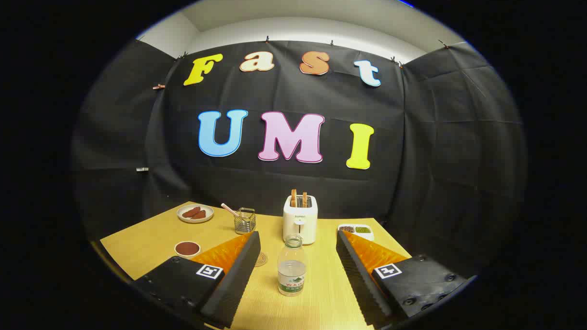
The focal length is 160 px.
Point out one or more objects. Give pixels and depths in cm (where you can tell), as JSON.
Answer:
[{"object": "woven round coaster", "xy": [261, 258]}, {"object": "white toaster", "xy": [300, 224], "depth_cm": 49.7}, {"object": "wire holder", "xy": [244, 221]}, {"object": "wooden table", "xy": [142, 245]}, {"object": "white two-part dish", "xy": [355, 229], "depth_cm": 59.9}, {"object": "clear bottle", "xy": [292, 267]}]

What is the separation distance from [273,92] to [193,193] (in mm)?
921

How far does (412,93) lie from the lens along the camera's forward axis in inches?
30.59

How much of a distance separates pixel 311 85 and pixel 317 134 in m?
0.37

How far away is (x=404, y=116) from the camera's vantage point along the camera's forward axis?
2.815ft

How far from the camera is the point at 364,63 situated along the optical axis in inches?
33.26

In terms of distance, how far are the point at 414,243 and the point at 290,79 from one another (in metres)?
1.43

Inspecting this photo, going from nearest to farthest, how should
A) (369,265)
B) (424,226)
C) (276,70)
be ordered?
1. (369,265)
2. (424,226)
3. (276,70)

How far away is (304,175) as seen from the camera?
85.8 centimetres

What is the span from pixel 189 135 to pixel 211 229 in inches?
27.28

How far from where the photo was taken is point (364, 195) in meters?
0.87

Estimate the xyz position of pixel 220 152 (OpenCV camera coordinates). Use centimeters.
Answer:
(-42.7, -8.8, 86.0)

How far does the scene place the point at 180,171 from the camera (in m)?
0.89

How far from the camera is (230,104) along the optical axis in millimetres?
854

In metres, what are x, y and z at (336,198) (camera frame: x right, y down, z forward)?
(0.244, 0.217, 0.864)

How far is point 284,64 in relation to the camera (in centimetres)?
84.7

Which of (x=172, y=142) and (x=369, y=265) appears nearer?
(x=369, y=265)

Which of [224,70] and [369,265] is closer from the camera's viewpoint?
[369,265]
